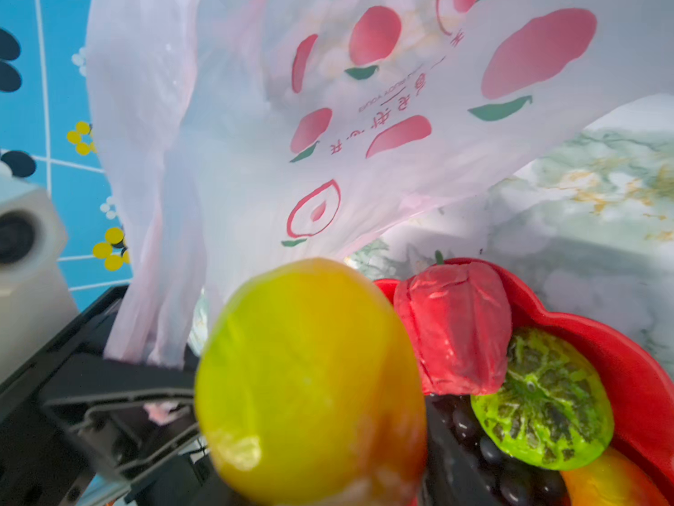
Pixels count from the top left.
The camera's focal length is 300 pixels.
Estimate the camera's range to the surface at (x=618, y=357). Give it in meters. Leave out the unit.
0.17
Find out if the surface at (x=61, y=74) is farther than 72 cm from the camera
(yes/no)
no
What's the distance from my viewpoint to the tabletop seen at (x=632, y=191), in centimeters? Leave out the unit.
19
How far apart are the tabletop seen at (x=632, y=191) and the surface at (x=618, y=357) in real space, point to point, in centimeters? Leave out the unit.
10
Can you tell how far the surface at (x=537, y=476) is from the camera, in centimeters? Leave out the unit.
21
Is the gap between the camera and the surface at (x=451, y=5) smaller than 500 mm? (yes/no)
yes
